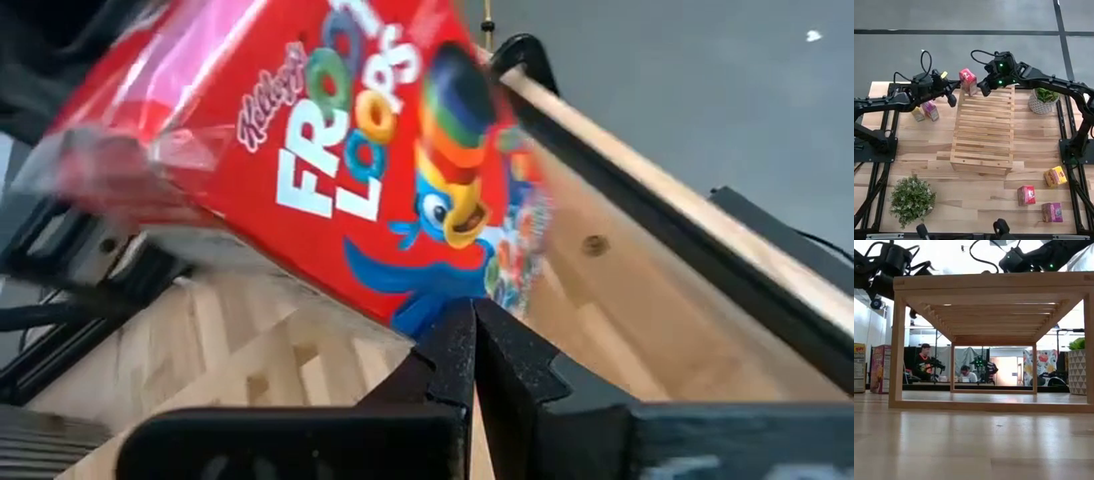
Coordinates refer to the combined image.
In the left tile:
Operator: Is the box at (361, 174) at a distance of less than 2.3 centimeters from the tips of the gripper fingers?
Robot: no
